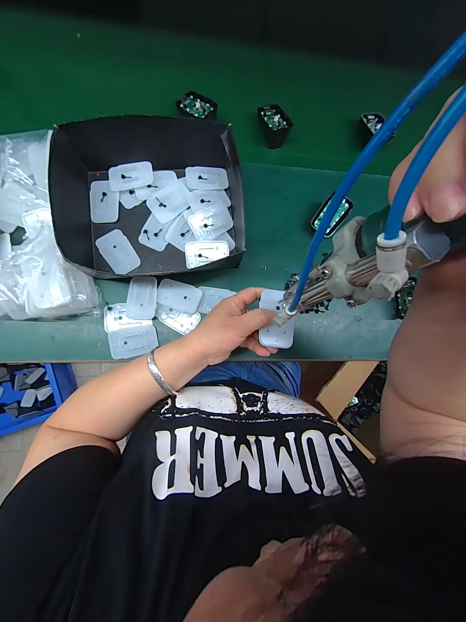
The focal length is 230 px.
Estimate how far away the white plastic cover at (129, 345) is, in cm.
34.8
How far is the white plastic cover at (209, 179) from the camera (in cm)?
38.5
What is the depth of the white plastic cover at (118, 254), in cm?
36.0
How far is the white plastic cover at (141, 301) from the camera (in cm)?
35.2
